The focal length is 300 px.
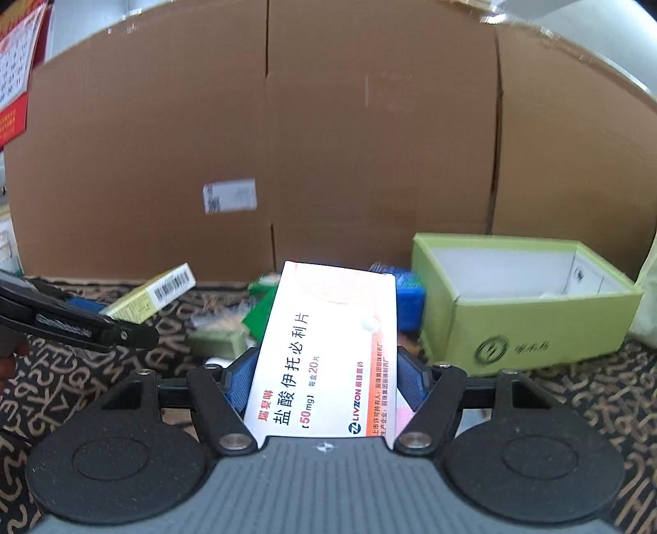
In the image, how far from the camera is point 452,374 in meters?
0.087

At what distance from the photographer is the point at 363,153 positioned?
1.404 ft

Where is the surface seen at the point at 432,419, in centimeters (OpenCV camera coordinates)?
(2.6, 3.4, 6.4)

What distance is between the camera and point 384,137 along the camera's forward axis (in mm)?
418

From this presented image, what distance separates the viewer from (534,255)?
1.291 feet

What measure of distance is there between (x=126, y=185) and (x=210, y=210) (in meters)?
0.161

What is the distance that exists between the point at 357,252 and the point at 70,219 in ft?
1.740

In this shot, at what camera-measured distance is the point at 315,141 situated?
1.358 feet

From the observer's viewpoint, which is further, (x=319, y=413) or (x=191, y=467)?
(x=319, y=413)

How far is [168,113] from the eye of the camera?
0.379 m

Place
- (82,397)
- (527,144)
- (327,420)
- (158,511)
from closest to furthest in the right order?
(158,511), (327,420), (82,397), (527,144)

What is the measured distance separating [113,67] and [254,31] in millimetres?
248

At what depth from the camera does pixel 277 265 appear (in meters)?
0.479

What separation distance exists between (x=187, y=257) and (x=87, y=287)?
220mm

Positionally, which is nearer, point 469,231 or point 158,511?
point 158,511

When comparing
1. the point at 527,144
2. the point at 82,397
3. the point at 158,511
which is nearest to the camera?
the point at 158,511

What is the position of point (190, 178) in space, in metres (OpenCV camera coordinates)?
(-0.191, -0.141, 0.410)

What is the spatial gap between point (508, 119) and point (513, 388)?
48.3 centimetres

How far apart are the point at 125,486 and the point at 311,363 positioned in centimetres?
8.3

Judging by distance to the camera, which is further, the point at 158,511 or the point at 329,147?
the point at 329,147

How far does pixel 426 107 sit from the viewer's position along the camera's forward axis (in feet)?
1.283

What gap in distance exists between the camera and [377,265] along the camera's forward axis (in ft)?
1.611

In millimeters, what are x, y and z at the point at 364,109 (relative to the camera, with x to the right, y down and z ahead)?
(64, -240, 399)
